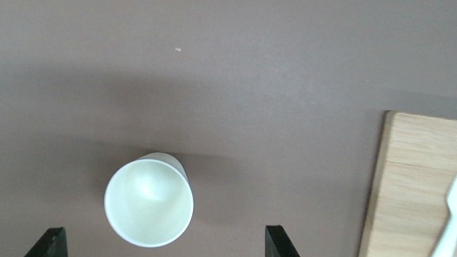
Must the jaws be moved left so they line up with the cup? Yes or no?
yes

In the approach direction, what's the distance between the fingertips and the cup? Roughly is fine.
Around 19 cm to go.

